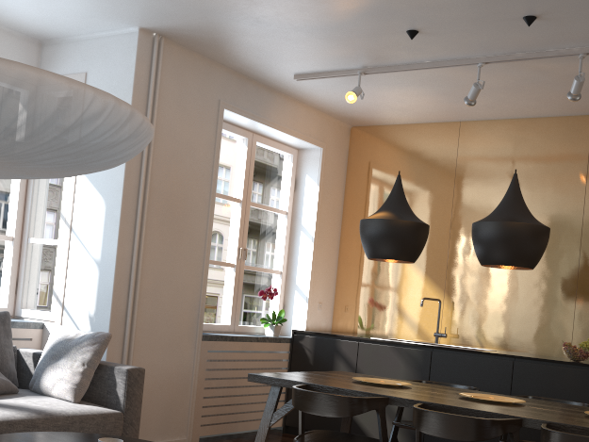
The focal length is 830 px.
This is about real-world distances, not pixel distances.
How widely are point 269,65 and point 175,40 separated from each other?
742 mm

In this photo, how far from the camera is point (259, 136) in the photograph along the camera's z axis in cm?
702

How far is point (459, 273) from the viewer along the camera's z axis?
7.07 m

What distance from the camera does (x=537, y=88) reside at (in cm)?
609

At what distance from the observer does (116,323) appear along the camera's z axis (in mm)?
5327

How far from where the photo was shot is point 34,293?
101 ft

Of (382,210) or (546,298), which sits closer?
(382,210)

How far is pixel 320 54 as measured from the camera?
5.72m

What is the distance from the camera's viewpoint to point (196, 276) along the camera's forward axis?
19.7 feet

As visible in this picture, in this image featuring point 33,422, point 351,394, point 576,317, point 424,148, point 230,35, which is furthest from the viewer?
point 424,148

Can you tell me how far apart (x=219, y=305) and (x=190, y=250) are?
4602 cm

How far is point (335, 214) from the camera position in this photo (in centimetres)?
766

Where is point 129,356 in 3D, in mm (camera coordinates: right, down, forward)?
(-1088, 894, 5402)

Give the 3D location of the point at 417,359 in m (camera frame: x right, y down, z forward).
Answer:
(0.94, 1.07, 6.41)

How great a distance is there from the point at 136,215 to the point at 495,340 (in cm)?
317

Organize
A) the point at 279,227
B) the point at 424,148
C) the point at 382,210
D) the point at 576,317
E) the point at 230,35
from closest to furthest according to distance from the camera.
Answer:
the point at 382,210 → the point at 230,35 → the point at 576,317 → the point at 424,148 → the point at 279,227

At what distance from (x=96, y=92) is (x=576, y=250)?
5.10 meters

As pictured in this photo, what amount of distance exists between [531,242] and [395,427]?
5.51 feet

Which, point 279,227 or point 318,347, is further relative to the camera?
point 279,227

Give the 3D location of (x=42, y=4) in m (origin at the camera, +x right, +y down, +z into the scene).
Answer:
(-1.55, -1.33, 5.18)

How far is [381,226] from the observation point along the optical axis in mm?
4833

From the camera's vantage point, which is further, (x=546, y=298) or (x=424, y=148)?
(x=424, y=148)

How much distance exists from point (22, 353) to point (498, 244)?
295 cm
